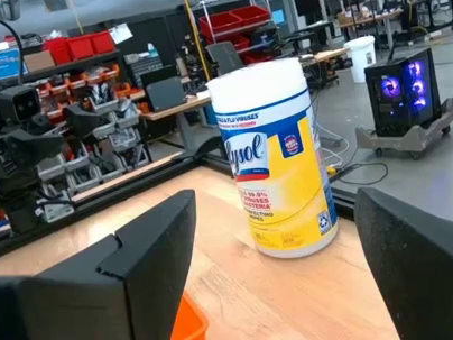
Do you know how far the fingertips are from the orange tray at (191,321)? About 23.2 cm.
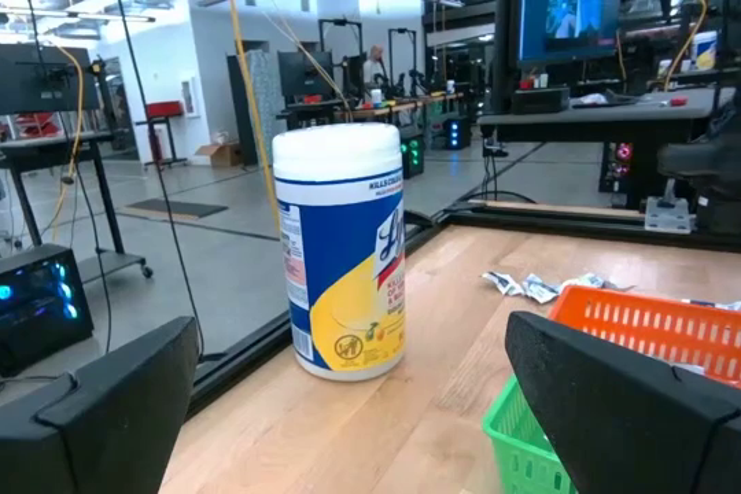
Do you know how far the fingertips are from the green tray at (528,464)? About 18.9 cm.
